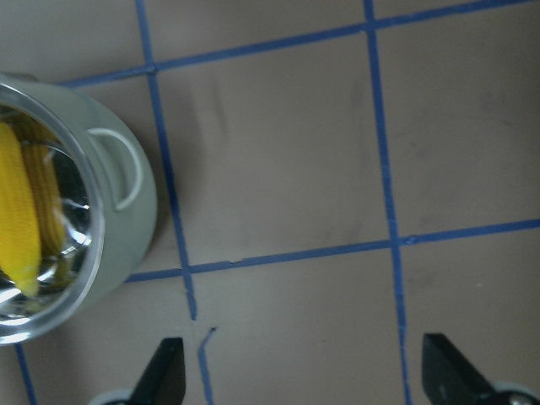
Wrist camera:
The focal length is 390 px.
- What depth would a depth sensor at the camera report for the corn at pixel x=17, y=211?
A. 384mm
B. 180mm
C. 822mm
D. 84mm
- A
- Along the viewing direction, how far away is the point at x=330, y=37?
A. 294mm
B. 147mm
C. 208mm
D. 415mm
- D
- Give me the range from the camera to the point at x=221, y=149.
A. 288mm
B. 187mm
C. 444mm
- C
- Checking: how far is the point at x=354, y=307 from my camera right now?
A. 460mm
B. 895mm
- A
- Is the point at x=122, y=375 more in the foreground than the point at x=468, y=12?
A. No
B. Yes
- A
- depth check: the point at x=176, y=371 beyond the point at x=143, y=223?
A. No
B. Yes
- A
